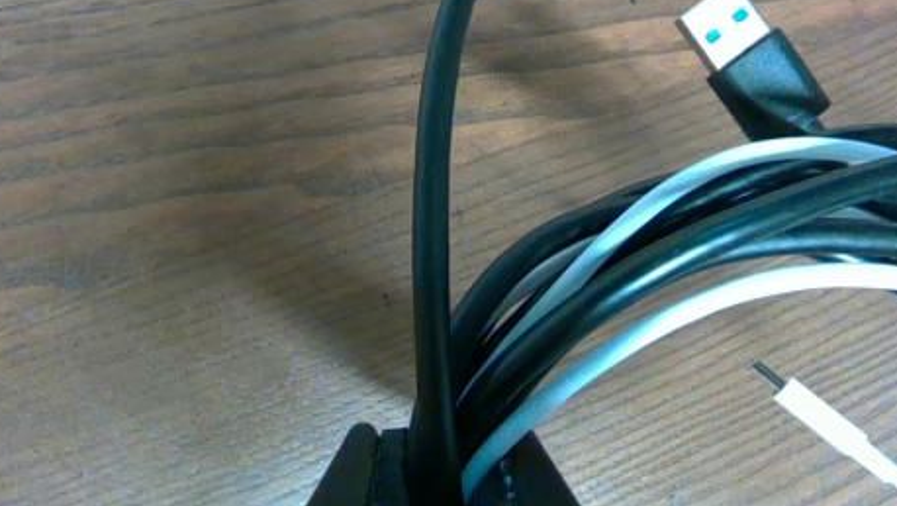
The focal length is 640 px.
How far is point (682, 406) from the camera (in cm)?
22.3
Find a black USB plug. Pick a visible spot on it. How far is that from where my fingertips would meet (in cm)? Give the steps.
Where the fingertips would meet: at (439, 460), depth: about 9.5 cm
Black USB plug: at (764, 85), depth: about 11.5 cm
Ahead = object depth - fingertip depth = 11.5 - 9.5 = 2.0 cm
Right of the fingertips: about 5.9 cm
Down from the fingertips: about -6.1 cm
Total distance = sqrt(ahead^2 + right^2 + down^2) = sqrt(2.0^2 + 5.9^2 + (-6.1)^2) = 8.7 cm
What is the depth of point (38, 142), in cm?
19.7
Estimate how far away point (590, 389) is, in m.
0.217
